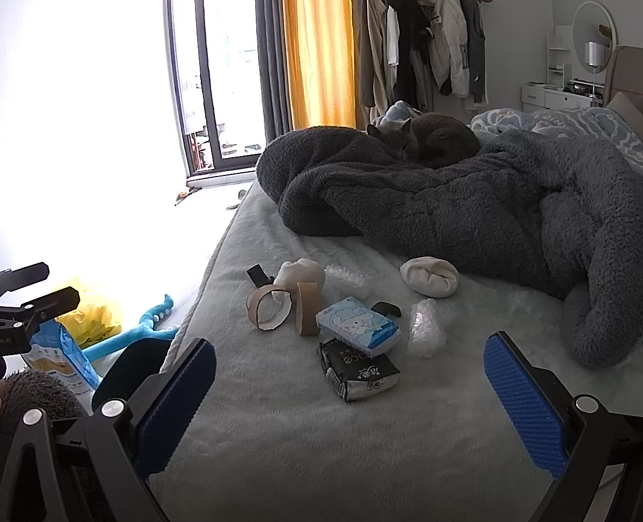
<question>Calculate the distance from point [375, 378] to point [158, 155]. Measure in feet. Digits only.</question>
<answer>7.1</answer>
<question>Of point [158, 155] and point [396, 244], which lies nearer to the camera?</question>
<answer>point [396, 244]</answer>
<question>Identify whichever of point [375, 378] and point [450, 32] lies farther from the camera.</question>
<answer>point [450, 32]</answer>
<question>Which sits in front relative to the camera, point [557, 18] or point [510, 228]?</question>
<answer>point [510, 228]</answer>
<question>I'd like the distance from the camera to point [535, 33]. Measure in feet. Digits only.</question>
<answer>5.5</answer>
